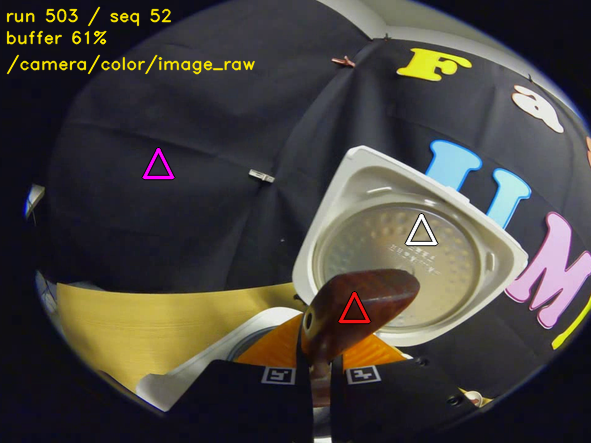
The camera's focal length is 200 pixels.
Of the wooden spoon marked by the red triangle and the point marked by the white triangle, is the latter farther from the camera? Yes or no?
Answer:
Yes.
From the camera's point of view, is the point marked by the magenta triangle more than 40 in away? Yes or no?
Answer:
No.
